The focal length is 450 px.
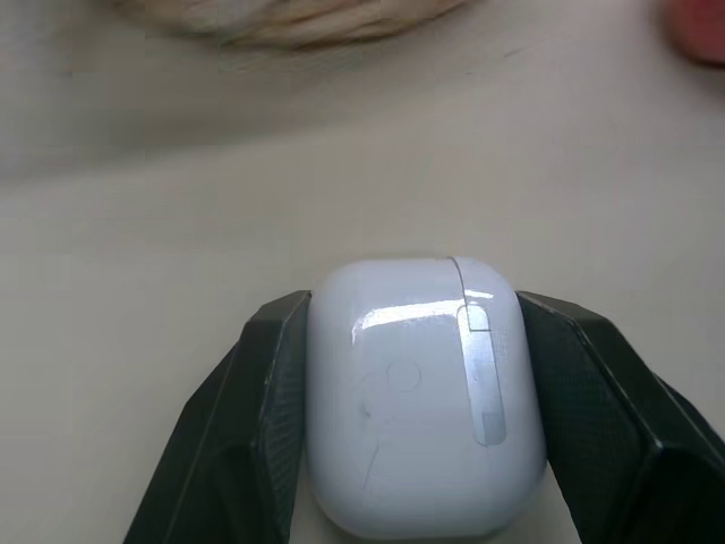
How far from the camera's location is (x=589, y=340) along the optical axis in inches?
2.74

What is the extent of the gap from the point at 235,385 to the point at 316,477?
0.085 feet

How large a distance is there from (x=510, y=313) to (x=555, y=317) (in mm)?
10

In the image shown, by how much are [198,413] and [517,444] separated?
53 millimetres

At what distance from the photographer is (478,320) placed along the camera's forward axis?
86 millimetres

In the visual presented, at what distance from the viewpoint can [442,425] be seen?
0.254 ft

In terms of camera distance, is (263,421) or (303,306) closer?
(263,421)

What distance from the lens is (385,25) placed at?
0.141m

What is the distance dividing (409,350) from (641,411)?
3.8cm

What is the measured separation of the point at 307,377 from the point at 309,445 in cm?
1.2

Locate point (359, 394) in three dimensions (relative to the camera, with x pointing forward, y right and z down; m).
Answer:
(0.080, 0.000, 0.022)

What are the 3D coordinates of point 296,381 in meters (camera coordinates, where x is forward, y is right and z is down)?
(0.079, -0.011, 0.019)

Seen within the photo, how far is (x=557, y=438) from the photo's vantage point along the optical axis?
0.075 m

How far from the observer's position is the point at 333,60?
0.142m

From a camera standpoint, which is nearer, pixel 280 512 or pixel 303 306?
pixel 280 512

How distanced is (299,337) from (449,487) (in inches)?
1.46

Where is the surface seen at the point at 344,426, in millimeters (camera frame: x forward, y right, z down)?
(79, -3, 27)

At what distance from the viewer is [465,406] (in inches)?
3.10

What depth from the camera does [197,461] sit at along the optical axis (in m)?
0.058

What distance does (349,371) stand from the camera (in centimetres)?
8.2

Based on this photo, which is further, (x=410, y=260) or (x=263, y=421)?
(x=410, y=260)
